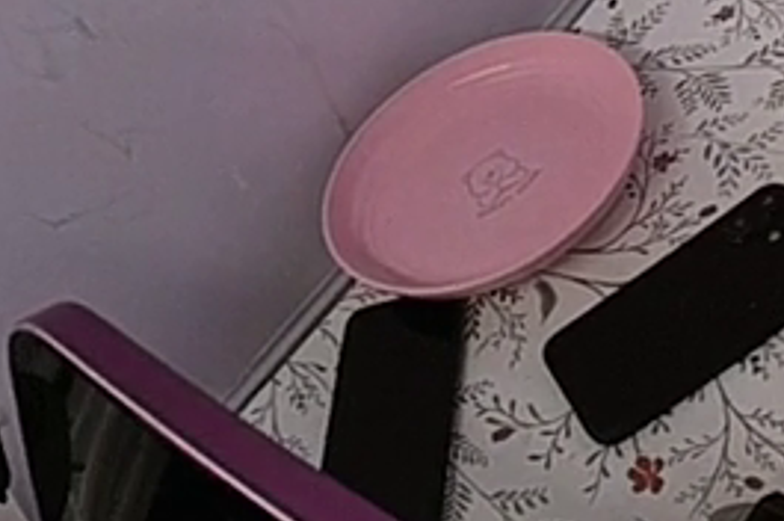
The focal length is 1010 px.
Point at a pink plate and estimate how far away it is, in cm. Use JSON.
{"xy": [489, 161], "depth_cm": 59.0}
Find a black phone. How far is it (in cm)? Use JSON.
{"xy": [758, 264], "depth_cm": 44.4}
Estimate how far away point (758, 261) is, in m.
0.444
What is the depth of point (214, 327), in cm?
63.7
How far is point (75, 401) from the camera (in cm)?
10.8
